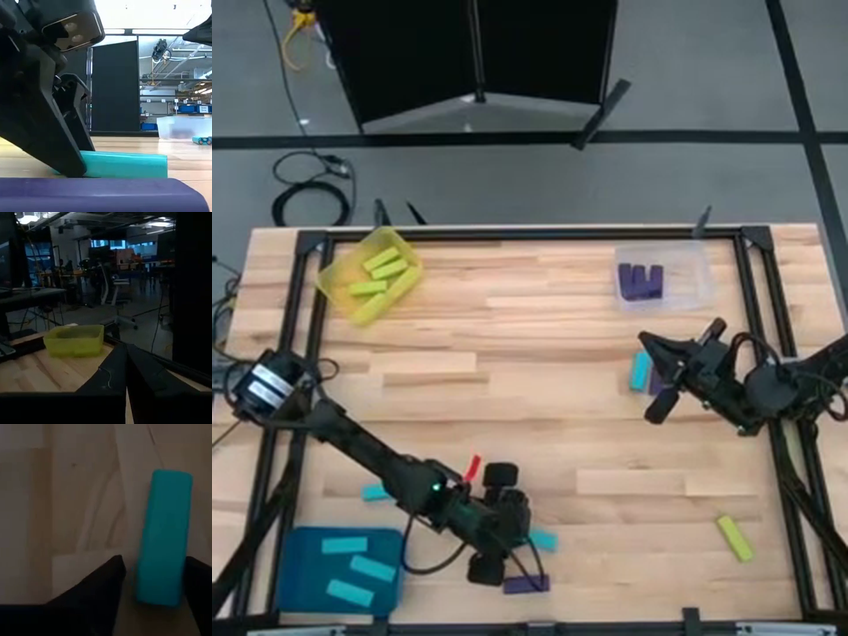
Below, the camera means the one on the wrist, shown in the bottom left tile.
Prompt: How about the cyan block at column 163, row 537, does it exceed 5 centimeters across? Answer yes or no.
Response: No.

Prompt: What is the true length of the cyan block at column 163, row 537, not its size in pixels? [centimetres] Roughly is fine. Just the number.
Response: 6

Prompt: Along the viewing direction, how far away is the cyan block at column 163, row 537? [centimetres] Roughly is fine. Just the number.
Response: 9

